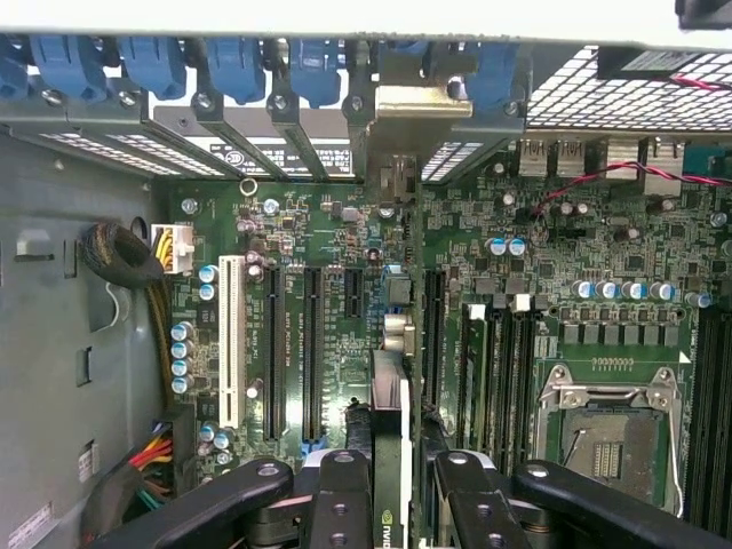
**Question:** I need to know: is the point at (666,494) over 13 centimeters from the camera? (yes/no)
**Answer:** Yes

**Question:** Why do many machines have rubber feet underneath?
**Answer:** Rubber feet reduce vibration and keep the machine from sliding.

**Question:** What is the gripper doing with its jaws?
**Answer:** It is holding an upright graphics card between its black fingers.

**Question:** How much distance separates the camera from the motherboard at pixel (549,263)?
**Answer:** 23.0 centimeters

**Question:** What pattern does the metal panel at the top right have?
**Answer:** A grid of small openings

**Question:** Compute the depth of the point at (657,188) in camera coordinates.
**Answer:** 19.9 centimeters

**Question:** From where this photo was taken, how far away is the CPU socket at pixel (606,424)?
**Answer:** 23.5 centimeters

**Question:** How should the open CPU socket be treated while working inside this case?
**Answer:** Keep fingers and tools off its delicate contacts, and don't let anything drop into it.

